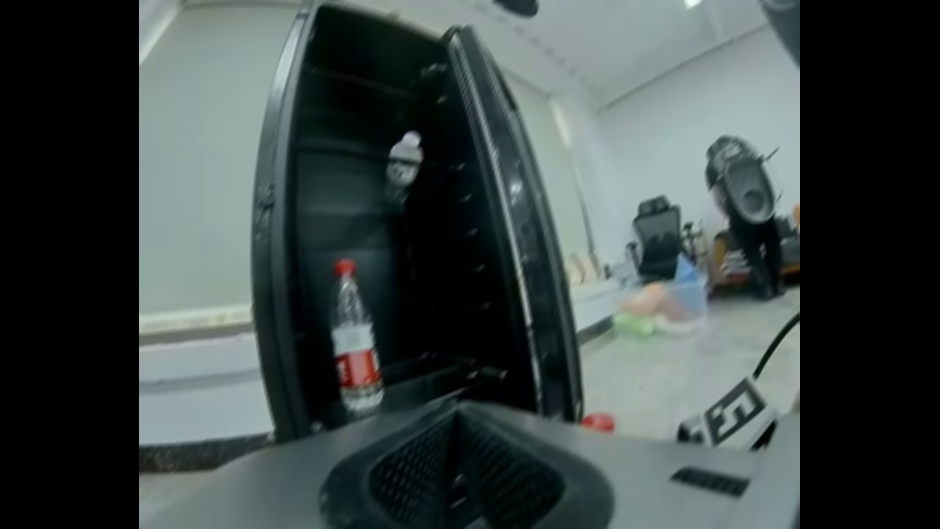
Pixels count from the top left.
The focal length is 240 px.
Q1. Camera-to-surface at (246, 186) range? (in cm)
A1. Around 77 centimetres

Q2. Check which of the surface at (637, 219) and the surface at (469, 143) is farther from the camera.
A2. The surface at (637, 219)

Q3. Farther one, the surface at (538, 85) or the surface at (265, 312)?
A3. The surface at (538, 85)

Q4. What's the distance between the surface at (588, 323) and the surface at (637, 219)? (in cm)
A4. Around 173 centimetres

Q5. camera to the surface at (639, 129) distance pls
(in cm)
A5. Around 265 centimetres

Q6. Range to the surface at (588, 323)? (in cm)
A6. Around 160 centimetres

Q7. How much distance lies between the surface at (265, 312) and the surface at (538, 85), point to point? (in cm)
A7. Around 323 centimetres

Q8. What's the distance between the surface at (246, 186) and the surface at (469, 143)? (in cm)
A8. Around 99 centimetres

